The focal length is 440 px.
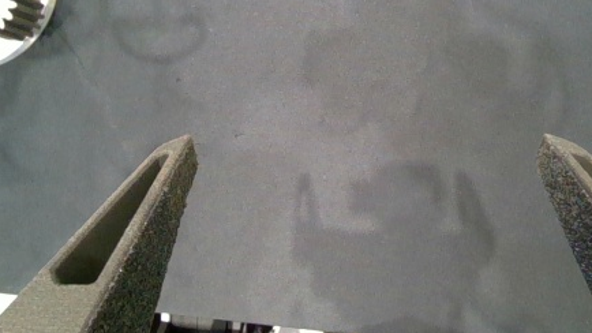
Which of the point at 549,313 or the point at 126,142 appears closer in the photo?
the point at 549,313

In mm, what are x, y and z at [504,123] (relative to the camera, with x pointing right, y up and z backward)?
(135, 28, -279)

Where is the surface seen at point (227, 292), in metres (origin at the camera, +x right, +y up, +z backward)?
(-0.048, -0.089, -0.315)

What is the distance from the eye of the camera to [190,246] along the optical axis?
0.32m

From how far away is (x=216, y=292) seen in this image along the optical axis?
317mm

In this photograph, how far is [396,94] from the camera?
291mm

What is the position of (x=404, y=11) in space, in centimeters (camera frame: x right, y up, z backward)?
(7.2, 10.2, -28.8)

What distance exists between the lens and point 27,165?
1.115ft

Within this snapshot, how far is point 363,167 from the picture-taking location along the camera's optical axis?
0.970ft

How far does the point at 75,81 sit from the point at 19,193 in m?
0.09

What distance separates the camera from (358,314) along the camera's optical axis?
29.9 centimetres

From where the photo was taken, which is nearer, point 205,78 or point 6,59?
point 205,78

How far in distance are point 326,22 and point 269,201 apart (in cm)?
12.7

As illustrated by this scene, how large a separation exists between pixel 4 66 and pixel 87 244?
0.32m

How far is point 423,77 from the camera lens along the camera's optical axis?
0.29m

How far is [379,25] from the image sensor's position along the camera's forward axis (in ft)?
0.96

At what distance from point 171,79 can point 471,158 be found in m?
0.21

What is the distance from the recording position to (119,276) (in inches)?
3.15

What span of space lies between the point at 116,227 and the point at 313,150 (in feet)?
0.71

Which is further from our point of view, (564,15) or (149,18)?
(149,18)

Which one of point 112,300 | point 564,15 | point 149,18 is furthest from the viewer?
point 149,18

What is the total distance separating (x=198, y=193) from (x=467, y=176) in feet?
0.60

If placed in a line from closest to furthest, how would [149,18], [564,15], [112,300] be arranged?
1. [112,300]
2. [564,15]
3. [149,18]
